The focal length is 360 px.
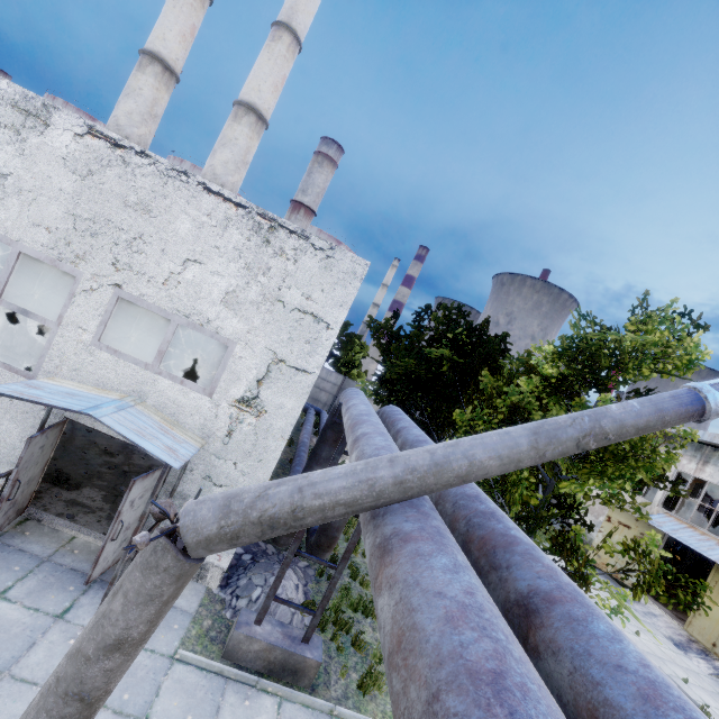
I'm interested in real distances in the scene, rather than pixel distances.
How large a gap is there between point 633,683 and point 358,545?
37.9ft

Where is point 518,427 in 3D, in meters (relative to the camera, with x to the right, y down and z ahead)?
(1.12, 0.48, 2.53)

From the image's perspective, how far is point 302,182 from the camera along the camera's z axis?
237 ft

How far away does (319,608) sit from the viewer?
6.94m

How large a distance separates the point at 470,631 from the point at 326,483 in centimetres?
118

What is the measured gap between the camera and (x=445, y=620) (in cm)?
144

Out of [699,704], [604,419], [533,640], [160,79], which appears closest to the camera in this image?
[533,640]

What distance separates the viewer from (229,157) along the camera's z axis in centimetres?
2534

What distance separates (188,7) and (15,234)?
2847 cm

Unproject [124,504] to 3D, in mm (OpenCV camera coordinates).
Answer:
(-4314, 2667, 6590)

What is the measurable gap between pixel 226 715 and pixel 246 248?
823cm

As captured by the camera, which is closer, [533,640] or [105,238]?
[533,640]

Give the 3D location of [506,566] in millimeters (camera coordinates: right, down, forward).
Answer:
(1022, 1445, 2506)

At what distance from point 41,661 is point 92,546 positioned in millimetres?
2536

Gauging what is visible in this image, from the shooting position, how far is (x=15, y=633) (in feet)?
18.1

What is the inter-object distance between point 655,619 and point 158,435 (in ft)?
84.0

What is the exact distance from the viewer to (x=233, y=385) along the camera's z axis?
25.4 feet

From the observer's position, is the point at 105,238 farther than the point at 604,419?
Yes

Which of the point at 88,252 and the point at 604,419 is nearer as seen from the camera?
the point at 604,419

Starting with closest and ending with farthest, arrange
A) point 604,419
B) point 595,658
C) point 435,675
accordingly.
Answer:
point 435,675
point 595,658
point 604,419

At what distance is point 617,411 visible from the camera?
252 cm

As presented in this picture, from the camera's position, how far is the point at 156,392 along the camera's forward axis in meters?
7.62

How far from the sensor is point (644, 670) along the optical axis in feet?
5.48
